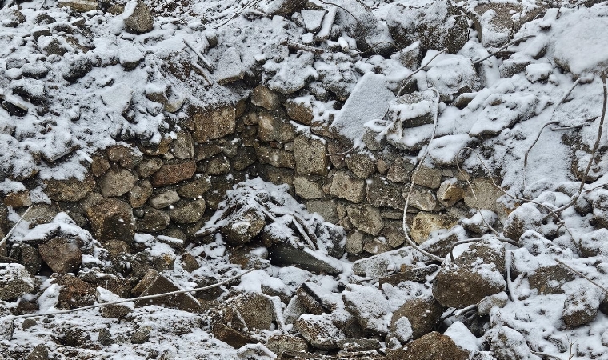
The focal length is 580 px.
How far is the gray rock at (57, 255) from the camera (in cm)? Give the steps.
Opposite edges: (40, 255), (82, 255)
Actual span ≈ 24.3 cm
Span in the image = 82 - 40 = 42 px
Depth = focal length * actual span / span in the image = 580 * 24.3 / 42 = 335.6 cm
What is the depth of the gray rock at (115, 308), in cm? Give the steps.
Opposite edges: (96, 289), (134, 308)
Actual span ≈ 21.6 cm
Span in the image = sqrt((134 - 96)^2 + (308 - 289)^2) = 42 px
Depth = focal length * actual span / span in the image = 580 * 21.6 / 42 = 298.3 cm
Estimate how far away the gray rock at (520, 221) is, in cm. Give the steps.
Opposite edges: (504, 234), (543, 214)
Actual span ≈ 22.5 cm
Span in the image = sqrt((543 - 504)^2 + (234 - 214)^2) = 44 px
Depth = focal length * actual span / span in the image = 580 * 22.5 / 44 = 296.6 cm
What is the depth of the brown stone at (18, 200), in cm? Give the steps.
Opposite edges: (3, 201), (30, 197)
Actual span ≈ 16.6 cm
Span in the image = sqrt((30 - 3)^2 + (201 - 197)^2) = 27 px
Depth = focal length * actual span / span in the image = 580 * 16.6 / 27 = 356.6 cm
